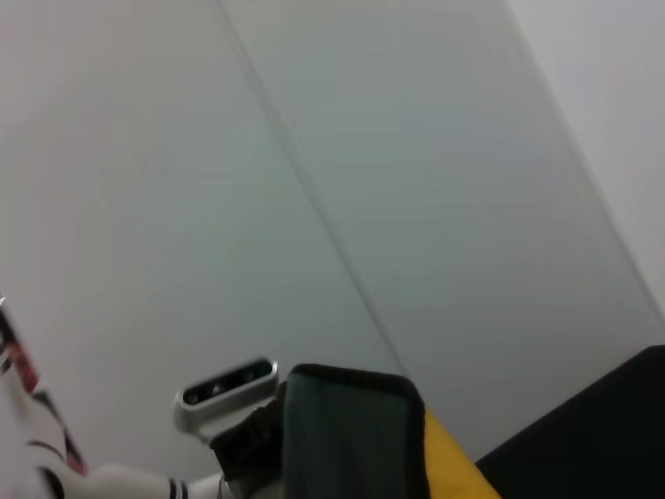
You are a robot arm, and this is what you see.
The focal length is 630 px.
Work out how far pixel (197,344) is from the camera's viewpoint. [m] The depth is 0.784 meters.
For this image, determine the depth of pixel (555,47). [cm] Somewhere near 89.1 centimeters.
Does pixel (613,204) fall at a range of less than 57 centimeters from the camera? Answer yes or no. No.
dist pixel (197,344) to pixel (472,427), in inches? Somewhere around 14.8 inches.
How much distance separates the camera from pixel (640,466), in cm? I'd say 65.5 centimeters.
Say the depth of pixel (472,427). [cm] I'd estimate 84.0 centimeters.
